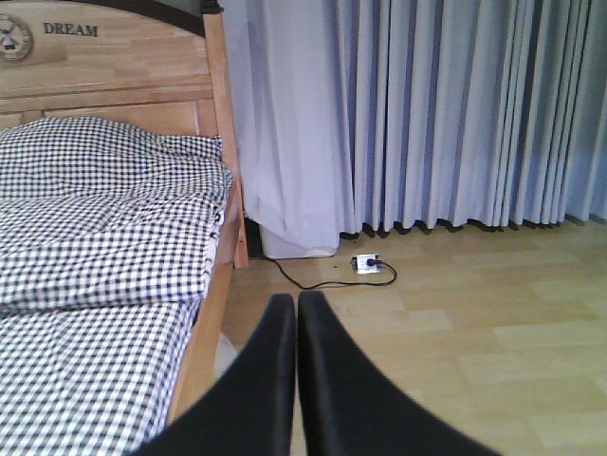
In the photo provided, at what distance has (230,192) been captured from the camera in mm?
1701

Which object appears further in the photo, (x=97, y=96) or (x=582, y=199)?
(x=582, y=199)

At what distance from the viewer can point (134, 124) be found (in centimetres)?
178.1

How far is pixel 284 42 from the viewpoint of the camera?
5.901 feet

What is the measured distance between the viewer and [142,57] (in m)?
1.701

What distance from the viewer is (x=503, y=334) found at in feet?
5.051

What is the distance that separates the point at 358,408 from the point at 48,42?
6.317ft

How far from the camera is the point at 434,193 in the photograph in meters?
2.139

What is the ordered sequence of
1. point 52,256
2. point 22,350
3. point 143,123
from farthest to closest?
point 143,123, point 52,256, point 22,350

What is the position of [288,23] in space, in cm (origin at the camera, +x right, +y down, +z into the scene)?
(-1.8, -69.9, 179.5)

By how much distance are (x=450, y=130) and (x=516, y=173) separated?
1.177 feet

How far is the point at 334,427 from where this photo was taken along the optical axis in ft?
0.211

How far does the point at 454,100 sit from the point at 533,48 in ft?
1.165

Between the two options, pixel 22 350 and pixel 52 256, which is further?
pixel 52 256

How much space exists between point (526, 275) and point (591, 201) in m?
0.626

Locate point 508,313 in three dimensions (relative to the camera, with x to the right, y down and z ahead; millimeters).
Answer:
(747, 367, 1646)

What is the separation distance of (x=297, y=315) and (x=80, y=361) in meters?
0.835

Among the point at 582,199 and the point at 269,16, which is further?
the point at 582,199

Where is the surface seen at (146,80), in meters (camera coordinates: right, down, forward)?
(-0.537, -0.465, 1.728)

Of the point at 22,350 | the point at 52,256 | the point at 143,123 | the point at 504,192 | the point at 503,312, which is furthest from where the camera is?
the point at 504,192

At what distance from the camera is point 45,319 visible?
0.935 meters

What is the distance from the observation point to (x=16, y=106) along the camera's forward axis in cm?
173.9

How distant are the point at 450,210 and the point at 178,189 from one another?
1324 mm
